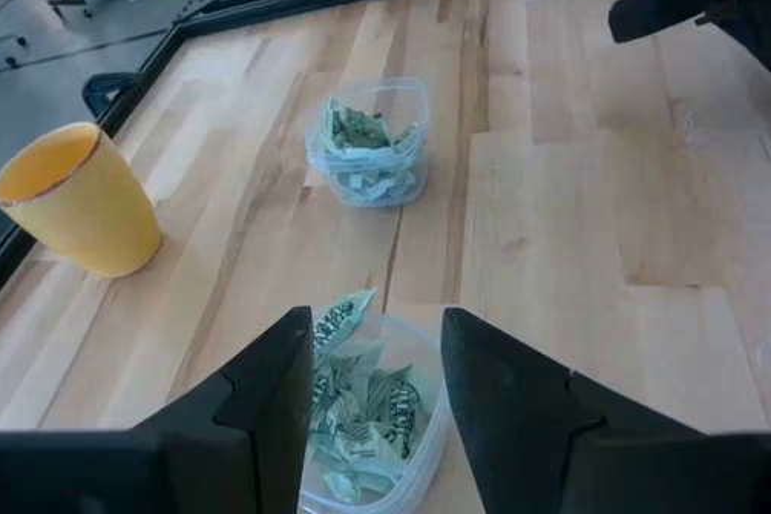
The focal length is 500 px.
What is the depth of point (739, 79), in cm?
33.2
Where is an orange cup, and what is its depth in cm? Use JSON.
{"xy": [77, 198], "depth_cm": 33.1}
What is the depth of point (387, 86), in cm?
45.7
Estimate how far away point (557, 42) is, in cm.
42.2
